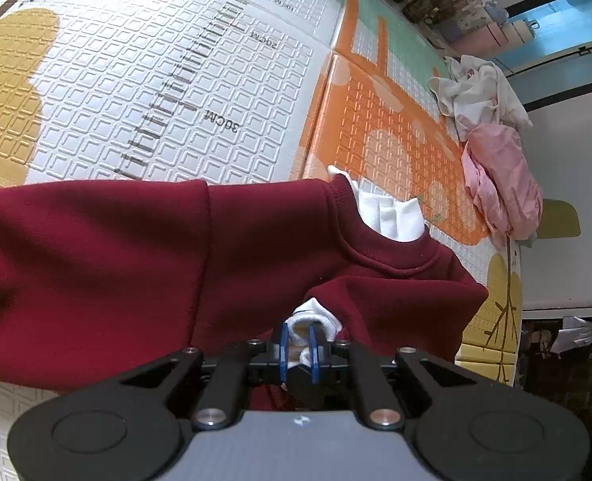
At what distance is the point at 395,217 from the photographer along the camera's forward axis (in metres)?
0.259

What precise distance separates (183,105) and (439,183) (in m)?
0.305

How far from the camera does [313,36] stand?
0.915 ft

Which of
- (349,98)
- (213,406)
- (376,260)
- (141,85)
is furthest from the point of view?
(349,98)

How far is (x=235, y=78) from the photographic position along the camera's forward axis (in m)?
0.210

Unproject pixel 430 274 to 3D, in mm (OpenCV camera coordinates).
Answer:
(126, 31, 258)

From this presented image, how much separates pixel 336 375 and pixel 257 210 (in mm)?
105

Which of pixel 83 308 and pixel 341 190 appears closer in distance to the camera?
pixel 83 308

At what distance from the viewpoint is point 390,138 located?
30.0 centimetres

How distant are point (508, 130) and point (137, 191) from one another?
1.701 feet

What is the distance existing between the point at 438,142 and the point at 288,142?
261 millimetres

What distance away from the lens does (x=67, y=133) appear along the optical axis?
0.141 m

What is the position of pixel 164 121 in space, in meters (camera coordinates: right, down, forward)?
(-0.089, -0.082, 0.177)

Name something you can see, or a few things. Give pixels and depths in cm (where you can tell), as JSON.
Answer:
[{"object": "maroon sweatshirt", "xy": [119, 262], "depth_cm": 13.8}, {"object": "white cuff", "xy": [312, 320]}, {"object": "foam play mat", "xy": [179, 75], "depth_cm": 18.6}, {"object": "white inner collar", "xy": [390, 214], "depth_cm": 25.5}]

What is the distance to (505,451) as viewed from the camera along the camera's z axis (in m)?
0.036

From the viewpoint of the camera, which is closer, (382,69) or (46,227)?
(46,227)

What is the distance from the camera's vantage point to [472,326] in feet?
1.139

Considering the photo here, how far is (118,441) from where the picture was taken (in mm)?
41
